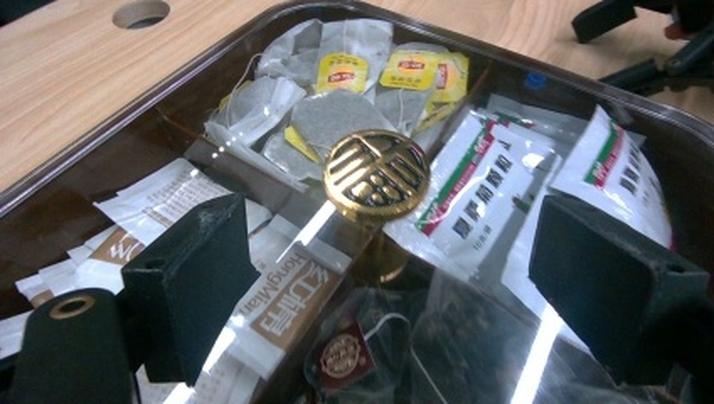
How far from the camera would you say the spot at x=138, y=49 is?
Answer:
298 millimetres
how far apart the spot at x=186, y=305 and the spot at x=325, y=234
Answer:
97 millimetres
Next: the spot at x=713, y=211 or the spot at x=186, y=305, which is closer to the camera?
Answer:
the spot at x=186, y=305
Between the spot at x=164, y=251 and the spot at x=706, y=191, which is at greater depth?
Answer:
the spot at x=706, y=191
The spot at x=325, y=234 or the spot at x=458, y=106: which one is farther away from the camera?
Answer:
the spot at x=458, y=106
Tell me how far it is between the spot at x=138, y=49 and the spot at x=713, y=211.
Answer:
384 millimetres
